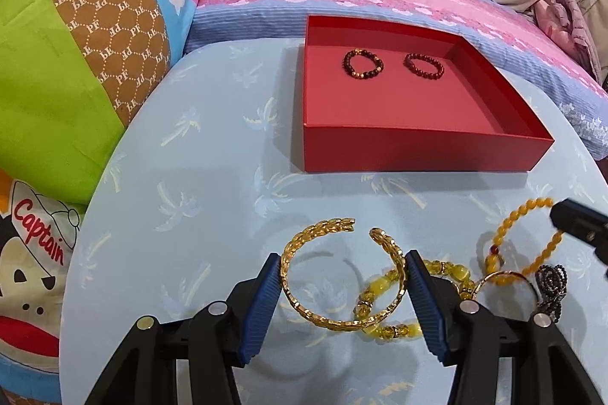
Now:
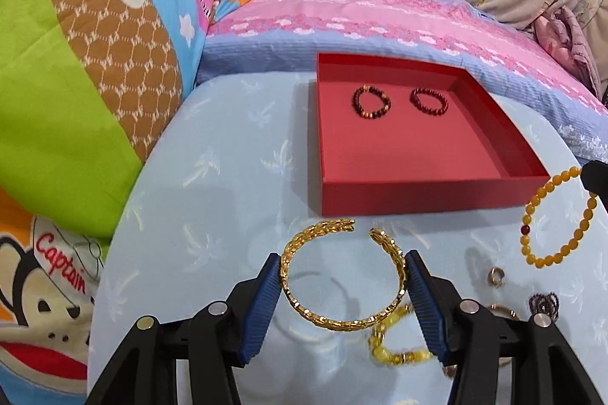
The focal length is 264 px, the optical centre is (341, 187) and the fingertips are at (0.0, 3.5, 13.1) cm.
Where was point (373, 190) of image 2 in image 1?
[361, 144]
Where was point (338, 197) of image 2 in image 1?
[323, 150]
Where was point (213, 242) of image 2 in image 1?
[188, 200]
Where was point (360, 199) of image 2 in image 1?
[348, 153]
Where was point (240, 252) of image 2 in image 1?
[215, 209]
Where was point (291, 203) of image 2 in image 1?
[272, 159]
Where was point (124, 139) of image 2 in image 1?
[106, 101]
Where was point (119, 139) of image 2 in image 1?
[101, 101]
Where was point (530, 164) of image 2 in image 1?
[532, 128]
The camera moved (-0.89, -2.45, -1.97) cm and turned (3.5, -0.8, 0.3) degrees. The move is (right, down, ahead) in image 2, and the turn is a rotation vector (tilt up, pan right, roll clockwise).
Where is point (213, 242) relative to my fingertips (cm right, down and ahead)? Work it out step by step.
In image 1: (188, 200)
Lens distortion: too large to triangulate
Estimated depth ~ 19.9 cm
Right of the camera ~ -10.7 cm
Down from the camera ~ 4.6 cm
From the fingertips = (right, down, depth) - fingertips = (-10.7, 4.6, 19.9) - (0.0, 3.5, 13.1) = (-10.7, 1.1, 6.8) cm
Would closing now pinch that exact spot? no
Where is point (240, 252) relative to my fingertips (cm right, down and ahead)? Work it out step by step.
In image 1: (215, 209)
Lens distortion: too large to triangulate
Estimated depth ~ 19.7 cm
Right of the camera ~ -8.1 cm
Down from the camera ~ 5.2 cm
From the fingertips = (right, down, depth) - fingertips = (-8.1, 5.2, 19.7) - (0.0, 3.5, 13.1) = (-8.1, 1.7, 6.6) cm
Would closing now pinch that exact spot? no
